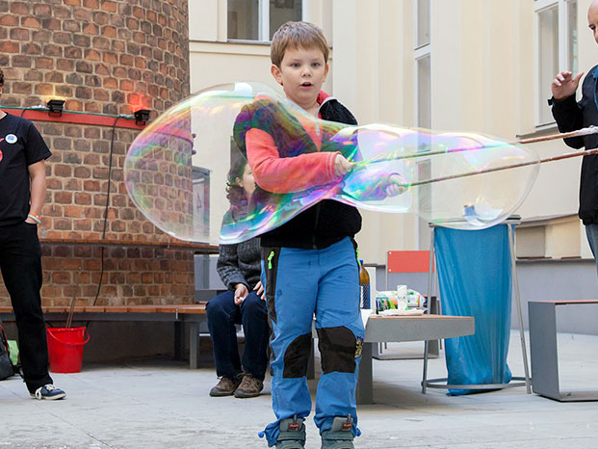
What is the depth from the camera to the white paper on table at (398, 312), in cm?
593.0
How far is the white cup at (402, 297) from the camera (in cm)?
629.7
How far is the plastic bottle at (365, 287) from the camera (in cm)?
709.8
